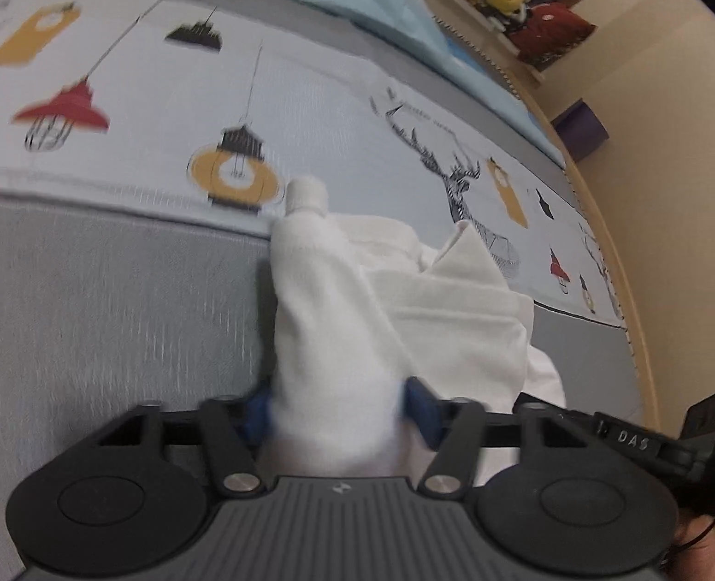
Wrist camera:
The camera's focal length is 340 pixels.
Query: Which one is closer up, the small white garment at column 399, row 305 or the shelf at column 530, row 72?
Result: small white garment
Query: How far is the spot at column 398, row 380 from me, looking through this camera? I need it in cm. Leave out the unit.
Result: 14
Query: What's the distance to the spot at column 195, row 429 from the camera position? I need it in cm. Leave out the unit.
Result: 8
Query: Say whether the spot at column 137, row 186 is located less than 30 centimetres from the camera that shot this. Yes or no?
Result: yes
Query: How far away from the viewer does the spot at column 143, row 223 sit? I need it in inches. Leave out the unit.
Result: 6
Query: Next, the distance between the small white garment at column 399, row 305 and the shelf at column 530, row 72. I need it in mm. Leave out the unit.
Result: 1505
